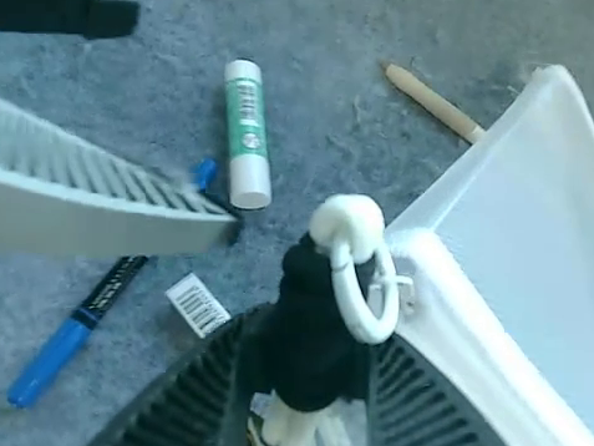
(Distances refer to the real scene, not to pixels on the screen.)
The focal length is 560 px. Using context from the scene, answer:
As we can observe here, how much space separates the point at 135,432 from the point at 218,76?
264 mm

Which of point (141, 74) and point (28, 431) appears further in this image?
point (141, 74)

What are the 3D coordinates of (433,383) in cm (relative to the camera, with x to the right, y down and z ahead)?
(2.5, 2.9, 10.0)

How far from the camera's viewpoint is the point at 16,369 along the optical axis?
0.822ft

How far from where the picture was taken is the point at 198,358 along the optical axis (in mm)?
107

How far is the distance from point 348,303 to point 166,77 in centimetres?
25.0

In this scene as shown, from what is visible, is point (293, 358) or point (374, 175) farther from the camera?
point (374, 175)

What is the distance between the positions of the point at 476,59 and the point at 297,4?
0.118 metres

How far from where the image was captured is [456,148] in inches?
12.50

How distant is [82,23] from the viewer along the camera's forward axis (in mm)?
179

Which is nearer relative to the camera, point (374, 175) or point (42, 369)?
point (42, 369)

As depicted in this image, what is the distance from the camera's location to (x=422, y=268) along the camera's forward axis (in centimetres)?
12.8

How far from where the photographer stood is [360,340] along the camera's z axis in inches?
4.35

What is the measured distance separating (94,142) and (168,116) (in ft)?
0.132

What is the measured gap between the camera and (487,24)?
359 millimetres

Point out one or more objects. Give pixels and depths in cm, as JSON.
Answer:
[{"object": "marker", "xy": [51, 358], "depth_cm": 24.5}]

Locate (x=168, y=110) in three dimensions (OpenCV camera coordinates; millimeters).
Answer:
(-70, -62, 312)

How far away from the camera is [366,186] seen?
30.1 cm
